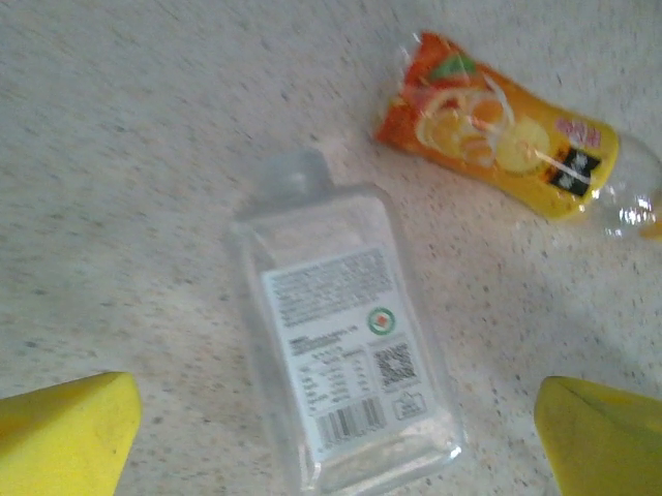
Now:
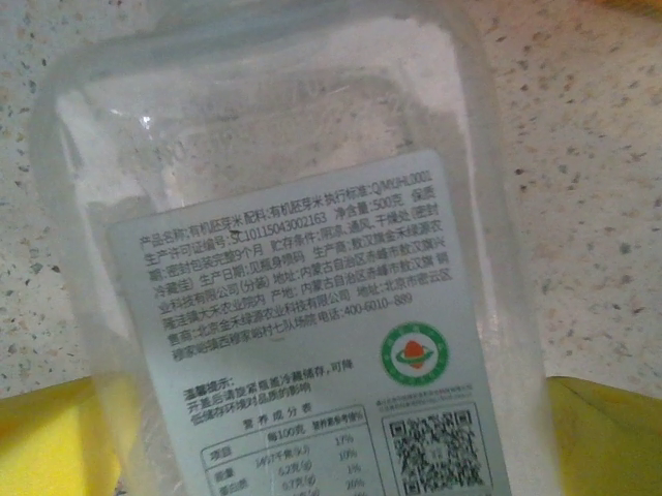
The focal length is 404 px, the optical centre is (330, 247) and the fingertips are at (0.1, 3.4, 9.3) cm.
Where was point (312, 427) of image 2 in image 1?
[342, 357]
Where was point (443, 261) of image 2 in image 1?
[389, 283]
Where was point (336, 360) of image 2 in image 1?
[350, 326]
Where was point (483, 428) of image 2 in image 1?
[412, 350]
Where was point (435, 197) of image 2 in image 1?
[382, 258]
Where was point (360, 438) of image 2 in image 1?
[362, 361]
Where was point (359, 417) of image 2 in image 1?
[361, 351]
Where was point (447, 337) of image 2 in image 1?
[394, 313]
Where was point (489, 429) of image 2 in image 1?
[415, 351]
